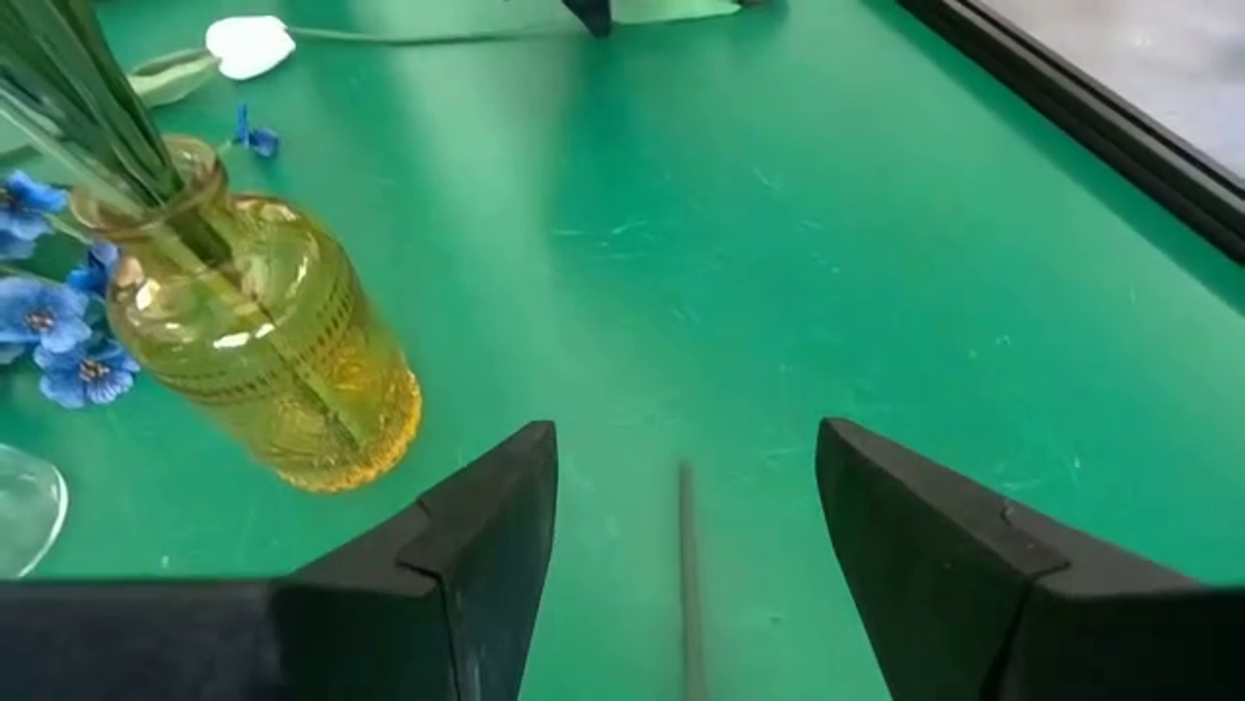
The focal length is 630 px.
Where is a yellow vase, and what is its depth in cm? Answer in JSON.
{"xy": [244, 320], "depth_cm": 16.6}
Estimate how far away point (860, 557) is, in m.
0.089
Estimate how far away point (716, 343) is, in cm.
26.6
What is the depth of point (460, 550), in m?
0.063
